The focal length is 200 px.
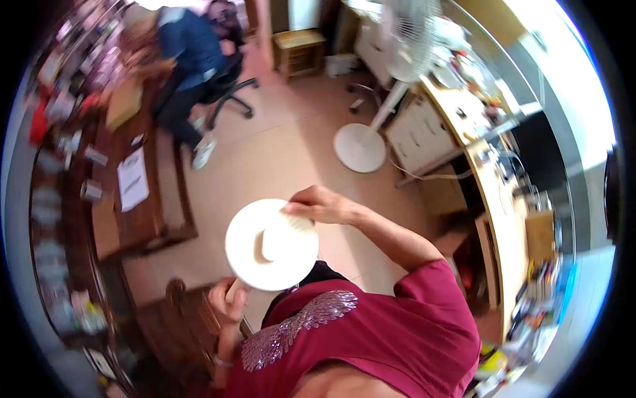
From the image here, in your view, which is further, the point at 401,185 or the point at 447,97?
the point at 401,185

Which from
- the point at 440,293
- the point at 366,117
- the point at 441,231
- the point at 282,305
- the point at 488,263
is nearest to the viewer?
the point at 440,293

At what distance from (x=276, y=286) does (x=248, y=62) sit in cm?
178.6

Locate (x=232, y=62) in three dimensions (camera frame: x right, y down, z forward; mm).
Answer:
(-488, -817, 996)

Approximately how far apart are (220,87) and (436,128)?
51.38 inches

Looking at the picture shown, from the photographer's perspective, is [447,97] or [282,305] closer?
[282,305]

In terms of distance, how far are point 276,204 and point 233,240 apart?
0.093m

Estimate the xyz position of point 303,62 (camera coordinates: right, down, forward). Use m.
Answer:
(-0.060, -1.040, 1.359)

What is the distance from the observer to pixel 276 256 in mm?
308

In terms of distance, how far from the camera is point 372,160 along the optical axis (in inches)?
52.39

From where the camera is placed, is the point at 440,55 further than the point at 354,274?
No

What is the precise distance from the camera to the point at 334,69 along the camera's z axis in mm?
1555

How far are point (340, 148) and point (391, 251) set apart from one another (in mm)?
1148

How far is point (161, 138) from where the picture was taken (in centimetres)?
96.8

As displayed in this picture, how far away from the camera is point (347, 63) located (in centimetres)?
153.6

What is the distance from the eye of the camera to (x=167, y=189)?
89.8cm

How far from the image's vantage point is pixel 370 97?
147.3 centimetres

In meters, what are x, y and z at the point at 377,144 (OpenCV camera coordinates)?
(0.453, -0.338, 1.295)

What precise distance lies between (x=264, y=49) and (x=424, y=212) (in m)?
1.849

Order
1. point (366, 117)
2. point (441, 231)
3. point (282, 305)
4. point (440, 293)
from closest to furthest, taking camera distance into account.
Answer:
point (440, 293) → point (282, 305) → point (441, 231) → point (366, 117)

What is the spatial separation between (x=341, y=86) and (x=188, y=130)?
1.265 m

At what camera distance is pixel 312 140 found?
4.729 feet

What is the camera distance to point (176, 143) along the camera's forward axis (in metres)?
1.153
